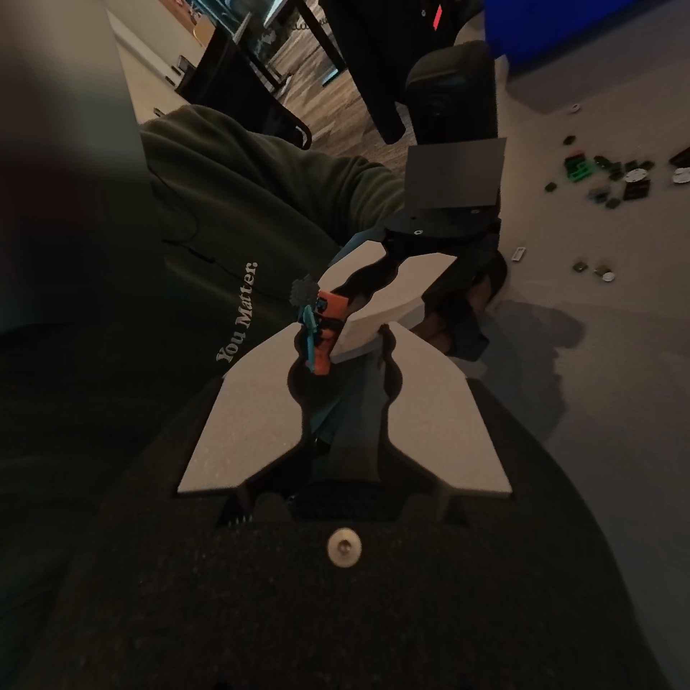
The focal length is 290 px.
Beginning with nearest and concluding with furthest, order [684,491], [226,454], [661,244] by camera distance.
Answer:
[226,454]
[684,491]
[661,244]

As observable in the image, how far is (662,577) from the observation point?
0.608 feet

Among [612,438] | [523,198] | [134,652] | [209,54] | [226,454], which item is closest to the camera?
[134,652]

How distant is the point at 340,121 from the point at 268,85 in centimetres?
294.2

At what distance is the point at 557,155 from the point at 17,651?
65.2cm

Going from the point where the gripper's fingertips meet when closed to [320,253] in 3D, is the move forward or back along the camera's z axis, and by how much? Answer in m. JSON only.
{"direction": "forward", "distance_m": 0.245}

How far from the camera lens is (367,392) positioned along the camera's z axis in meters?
0.392

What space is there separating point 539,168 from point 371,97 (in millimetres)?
1033

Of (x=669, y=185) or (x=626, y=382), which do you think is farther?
(x=669, y=185)

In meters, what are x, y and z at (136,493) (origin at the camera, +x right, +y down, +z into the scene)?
(-0.044, 0.031, 0.061)

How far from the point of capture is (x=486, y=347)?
1.005ft

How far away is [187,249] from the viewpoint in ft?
0.989

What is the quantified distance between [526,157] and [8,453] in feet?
1.990

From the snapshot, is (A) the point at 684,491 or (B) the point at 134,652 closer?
(B) the point at 134,652

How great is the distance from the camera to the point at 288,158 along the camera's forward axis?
0.382 m

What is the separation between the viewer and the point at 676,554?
0.185 metres

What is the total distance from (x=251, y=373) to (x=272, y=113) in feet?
6.998

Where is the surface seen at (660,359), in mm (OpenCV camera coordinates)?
(239, 11, 220)

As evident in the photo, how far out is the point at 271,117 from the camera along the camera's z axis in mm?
1694

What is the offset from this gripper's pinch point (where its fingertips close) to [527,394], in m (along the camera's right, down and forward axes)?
(0.169, 0.054, 0.125)

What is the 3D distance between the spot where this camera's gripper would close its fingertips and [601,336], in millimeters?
243

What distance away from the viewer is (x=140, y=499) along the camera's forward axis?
0.198ft

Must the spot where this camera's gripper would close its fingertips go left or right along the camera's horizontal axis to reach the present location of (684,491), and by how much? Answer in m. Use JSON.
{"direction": "right", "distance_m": 0.224}

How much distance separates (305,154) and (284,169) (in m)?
0.051

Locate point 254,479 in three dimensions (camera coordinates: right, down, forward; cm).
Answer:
(-2.0, 3.0, 6.4)

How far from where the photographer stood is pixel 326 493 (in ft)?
1.177
